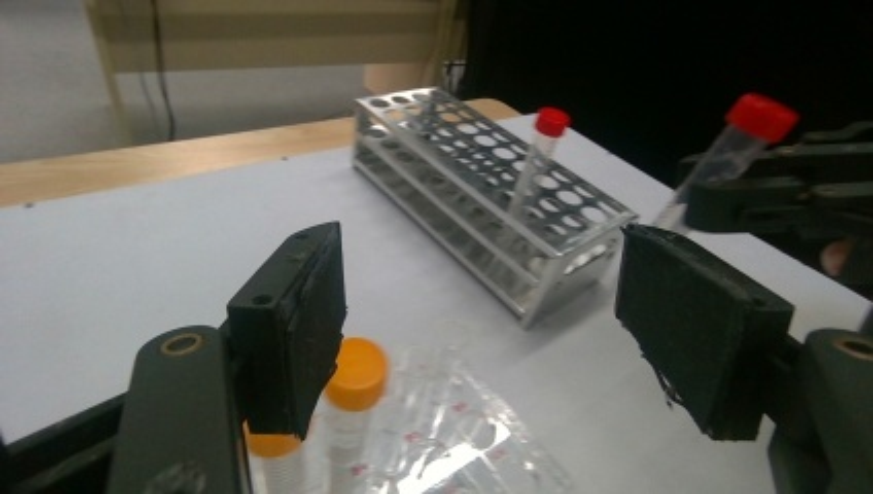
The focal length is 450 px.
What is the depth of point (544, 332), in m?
0.329
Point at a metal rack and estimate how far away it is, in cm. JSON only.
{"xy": [441, 159], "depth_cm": 34.9}
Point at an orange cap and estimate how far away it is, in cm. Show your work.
Pixel: (355, 385)
Edge pixels: (346, 410), (371, 343)
Span in the image = sqrt((371 - 346)**2 + (410 - 343)**2) = 72 px
True span ~ 2.2 cm
Distance from the camera = focal length * true span / span in the image = 450 * 2.2 / 72 = 13.8 cm
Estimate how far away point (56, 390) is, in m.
0.235
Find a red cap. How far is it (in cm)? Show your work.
Pixel: (764, 118)
Edge pixels: (736, 104), (789, 130)
Span in the image = sqrt((789 - 736)**2 + (130 - 104)**2) = 59 px
True span ~ 2.2 cm
Distance from the camera = focal length * true span / span in the image = 450 * 2.2 / 59 = 16.8 cm
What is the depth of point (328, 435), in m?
0.147
